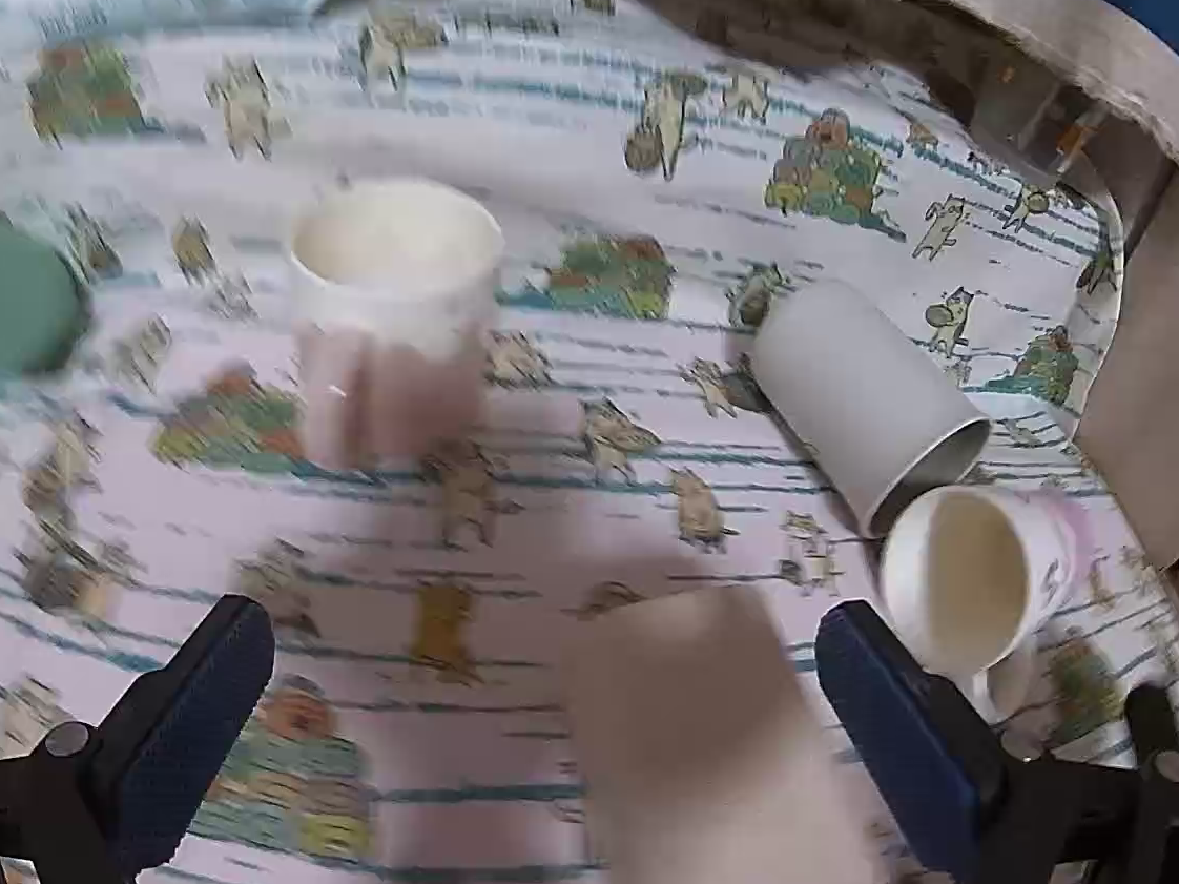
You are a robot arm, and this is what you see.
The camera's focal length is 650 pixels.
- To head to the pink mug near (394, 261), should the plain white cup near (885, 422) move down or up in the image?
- Up.
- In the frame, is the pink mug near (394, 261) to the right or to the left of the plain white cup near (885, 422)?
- Left.
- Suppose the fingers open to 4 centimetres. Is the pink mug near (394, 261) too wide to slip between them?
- Yep.
